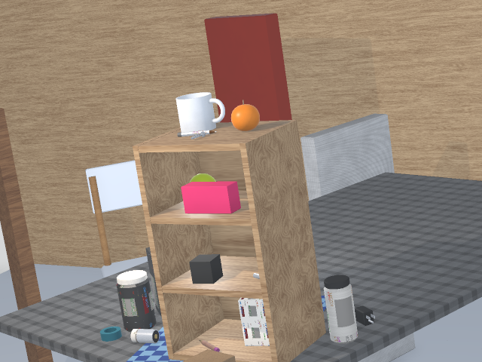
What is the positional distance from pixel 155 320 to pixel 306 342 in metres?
0.466

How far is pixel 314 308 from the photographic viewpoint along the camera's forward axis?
99.63 inches

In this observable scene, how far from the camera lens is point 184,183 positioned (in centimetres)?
258.6

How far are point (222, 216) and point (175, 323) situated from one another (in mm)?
321

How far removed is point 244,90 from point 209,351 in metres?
1.937

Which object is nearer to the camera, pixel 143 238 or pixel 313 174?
pixel 313 174

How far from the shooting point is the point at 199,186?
2424 millimetres

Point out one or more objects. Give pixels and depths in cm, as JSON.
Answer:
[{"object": "battery", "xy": [144, 335], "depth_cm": 266.6}, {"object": "charger", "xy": [364, 315], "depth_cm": 257.8}]

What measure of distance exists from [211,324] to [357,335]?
373 millimetres

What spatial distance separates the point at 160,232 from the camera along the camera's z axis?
2.510 metres

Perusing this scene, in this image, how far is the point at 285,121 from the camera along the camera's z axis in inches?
97.48

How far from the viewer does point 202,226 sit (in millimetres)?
2647

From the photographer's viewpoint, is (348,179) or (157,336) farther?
(348,179)

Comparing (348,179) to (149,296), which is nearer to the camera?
(149,296)

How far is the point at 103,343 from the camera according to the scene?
8.952 ft

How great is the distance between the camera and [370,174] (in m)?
4.070

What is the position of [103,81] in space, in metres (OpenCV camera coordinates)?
(-0.698, -0.507, 5.669)

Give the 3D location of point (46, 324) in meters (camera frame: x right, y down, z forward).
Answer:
(-0.511, 0.377, 2.932)
